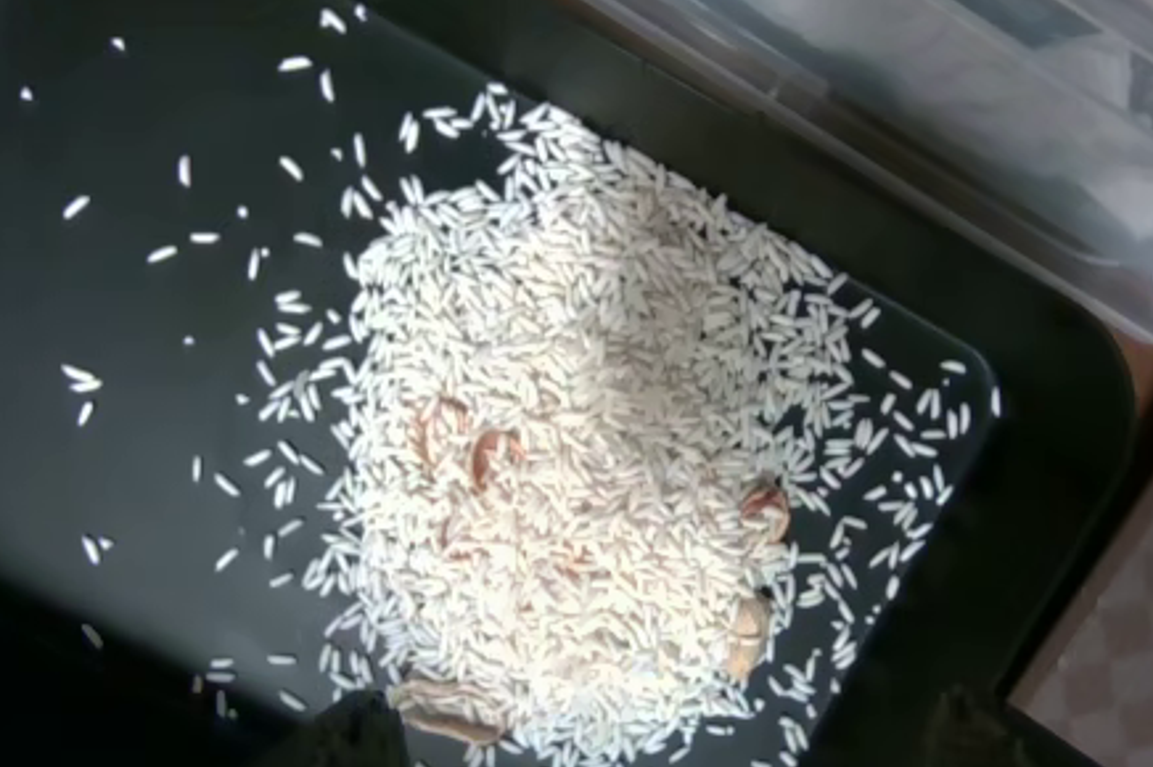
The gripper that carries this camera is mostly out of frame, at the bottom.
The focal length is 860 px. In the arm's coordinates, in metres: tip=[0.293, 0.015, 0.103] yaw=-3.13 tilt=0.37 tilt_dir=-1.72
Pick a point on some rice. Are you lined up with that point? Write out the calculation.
Rice: at (577, 456)
Going straight down, the gripper lands at: (628, 532)
Offset right in the picture ≈ -0.012 m
Offset up in the picture ≈ 0.018 m
Picture right, in the arm's axes = (cos(yaw), sin(yaw)) = (cos(-3.13), sin(-3.13)) = (-1.000, -0.012)
Picture up, in the arm's axes = (-sin(yaw), cos(yaw)) = (0.012, -1.000)
Move = offset right · picture right + offset up · picture up = -0.012 · (-1.000, -0.012) + 0.018 · (0.012, -1.000) = (0.012, -0.018) m
Goal = tip + move = (0.293, 0.015) + (0.012, -0.018) = (0.305, -0.003) m
Length of the move = √(0.012² + (-0.018)²) = 0.022 m
Lined up (within 0.02 m)? 0.022 ≥ 0.02, so no
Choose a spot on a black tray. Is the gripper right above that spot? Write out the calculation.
Black tray: at (72, 562)
Going straight down, the gripper lands at: (628, 532)
Offset right in the picture ≈ -0.131 m
Offset up in the picture ≈ -0.007 m
Picture right, in the arm's axes = (cos(yaw), sin(yaw)) = (cos(-3.13), sin(-3.13)) = (-1.000, -0.012)
Picture up, in the arm's axes = (-sin(yaw), cos(yaw)) = (0.012, -1.000)
Move = offset right · picture right + offset up · picture up = -0.131 · (-1.000, -0.012) + (-0.007) · (0.012, -1.000) = (0.131, 0.009) m
Goal = tip + move = (0.293, 0.015) + (0.131, 0.009) = (0.424, 0.024) m
Length of the move = √(0.131² + 0.009²) = 0.131 m
Lined up (within 0.02 m)? 0.131 ≥ 0.02, so no
